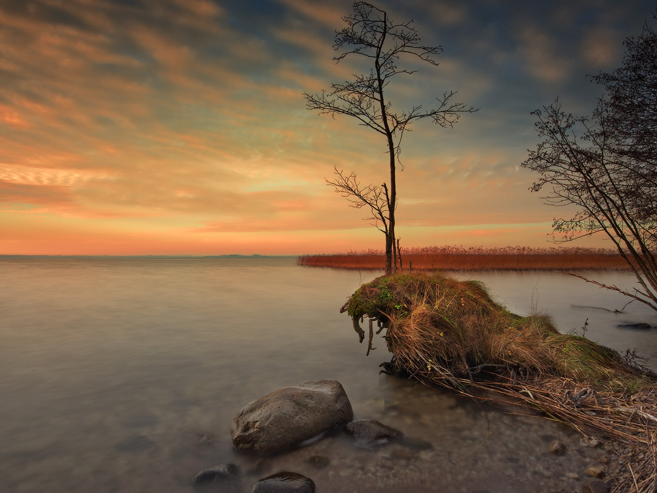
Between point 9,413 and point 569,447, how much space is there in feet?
22.8

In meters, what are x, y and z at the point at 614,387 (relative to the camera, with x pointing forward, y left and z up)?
(4.59, -3.50, -1.74)

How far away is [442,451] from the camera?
3.77 metres

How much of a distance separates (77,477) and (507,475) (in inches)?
159

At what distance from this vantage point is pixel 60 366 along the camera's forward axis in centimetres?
703

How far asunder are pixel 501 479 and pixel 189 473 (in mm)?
2893

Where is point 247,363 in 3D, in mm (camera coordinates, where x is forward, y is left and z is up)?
(7211, 1608, -2322)

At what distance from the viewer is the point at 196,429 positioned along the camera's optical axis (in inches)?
175

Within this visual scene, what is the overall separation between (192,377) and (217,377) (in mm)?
453

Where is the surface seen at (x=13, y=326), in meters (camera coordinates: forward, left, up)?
(10.64, 9.43, -2.39)

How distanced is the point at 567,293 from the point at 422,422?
17314mm

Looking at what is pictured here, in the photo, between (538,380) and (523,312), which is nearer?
(538,380)

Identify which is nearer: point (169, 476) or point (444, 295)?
point (169, 476)

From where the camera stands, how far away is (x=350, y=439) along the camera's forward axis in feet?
13.2

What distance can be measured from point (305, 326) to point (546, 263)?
26189 millimetres

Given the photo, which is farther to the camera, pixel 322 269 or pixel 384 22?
pixel 322 269

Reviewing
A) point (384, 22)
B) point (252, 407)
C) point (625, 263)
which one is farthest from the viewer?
point (625, 263)

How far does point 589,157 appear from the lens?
33.3ft

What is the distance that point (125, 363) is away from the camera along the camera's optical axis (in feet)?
23.7

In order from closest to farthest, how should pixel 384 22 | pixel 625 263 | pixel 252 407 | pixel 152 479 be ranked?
pixel 152 479, pixel 252 407, pixel 384 22, pixel 625 263

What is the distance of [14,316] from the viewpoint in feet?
39.7

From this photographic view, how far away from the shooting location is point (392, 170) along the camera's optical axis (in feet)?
35.7

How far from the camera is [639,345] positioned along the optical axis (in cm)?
845
